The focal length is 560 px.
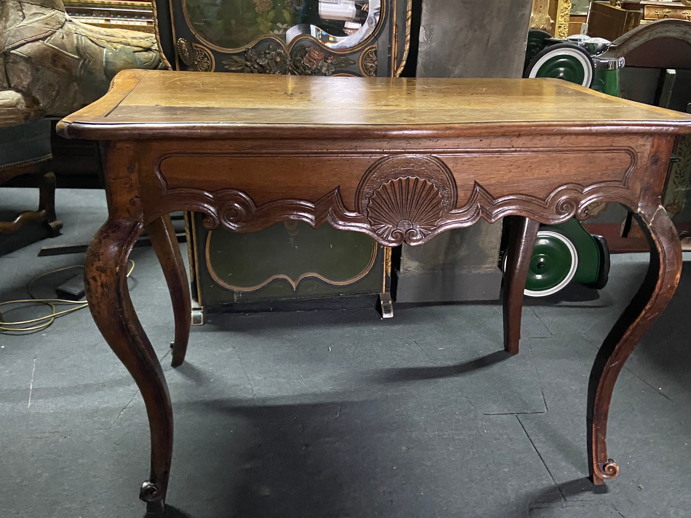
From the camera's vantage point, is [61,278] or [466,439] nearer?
[466,439]

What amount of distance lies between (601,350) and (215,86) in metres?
1.15

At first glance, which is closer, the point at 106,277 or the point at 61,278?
the point at 106,277

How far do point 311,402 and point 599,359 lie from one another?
819 mm

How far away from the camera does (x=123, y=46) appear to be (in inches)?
94.1

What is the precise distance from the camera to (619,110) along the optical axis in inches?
46.7

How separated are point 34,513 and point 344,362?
964mm

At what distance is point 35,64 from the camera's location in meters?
2.17

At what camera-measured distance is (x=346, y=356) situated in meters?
1.93

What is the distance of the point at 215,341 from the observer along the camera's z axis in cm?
202

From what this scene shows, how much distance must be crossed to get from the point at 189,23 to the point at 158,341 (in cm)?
106

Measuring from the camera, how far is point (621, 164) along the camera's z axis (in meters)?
1.14

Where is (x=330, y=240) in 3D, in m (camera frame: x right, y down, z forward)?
(-0.06, -0.07, 2.12)

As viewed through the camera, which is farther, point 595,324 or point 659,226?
point 595,324

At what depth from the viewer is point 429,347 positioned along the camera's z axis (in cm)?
199

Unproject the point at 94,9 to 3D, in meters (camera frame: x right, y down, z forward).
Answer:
(-1.39, -1.38, 3.20)

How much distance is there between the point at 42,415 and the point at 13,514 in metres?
0.37

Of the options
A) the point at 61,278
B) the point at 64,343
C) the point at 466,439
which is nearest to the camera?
the point at 466,439

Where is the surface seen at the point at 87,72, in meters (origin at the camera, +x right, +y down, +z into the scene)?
(-1.03, -0.74, 2.29)

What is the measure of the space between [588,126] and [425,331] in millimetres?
1156

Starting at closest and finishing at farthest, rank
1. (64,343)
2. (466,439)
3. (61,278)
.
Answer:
(466,439)
(64,343)
(61,278)

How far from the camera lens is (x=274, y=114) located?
1.09 meters

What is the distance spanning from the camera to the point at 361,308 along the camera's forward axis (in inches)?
88.9
